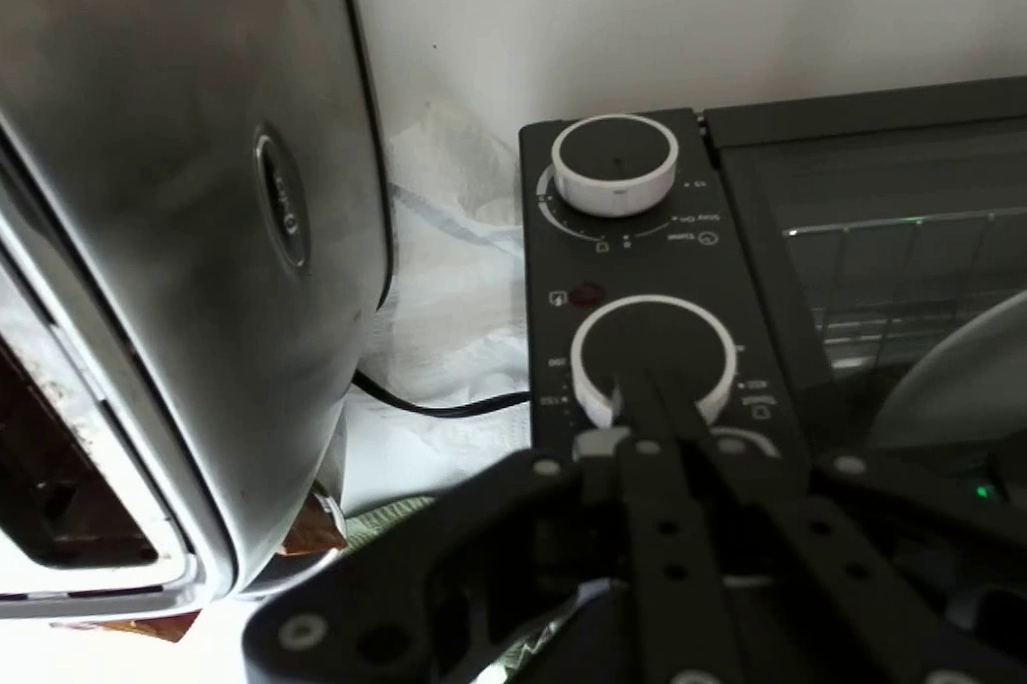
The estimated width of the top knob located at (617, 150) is 4 cm.
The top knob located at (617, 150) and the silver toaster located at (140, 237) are 15 cm apart.
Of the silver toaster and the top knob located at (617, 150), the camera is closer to the silver toaster.
